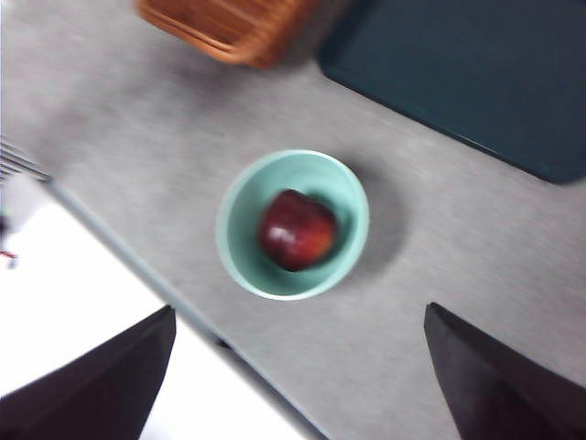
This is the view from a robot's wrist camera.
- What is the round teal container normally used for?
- Holding food
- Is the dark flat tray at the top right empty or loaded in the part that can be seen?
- Empty
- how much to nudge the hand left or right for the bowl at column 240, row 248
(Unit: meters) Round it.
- 0.05 m left
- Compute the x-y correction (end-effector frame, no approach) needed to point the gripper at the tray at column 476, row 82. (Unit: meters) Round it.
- 0.15 m right, 0.05 m up
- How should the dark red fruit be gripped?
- Gently, to avoid bruising it
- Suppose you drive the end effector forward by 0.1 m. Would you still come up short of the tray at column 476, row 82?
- Yes
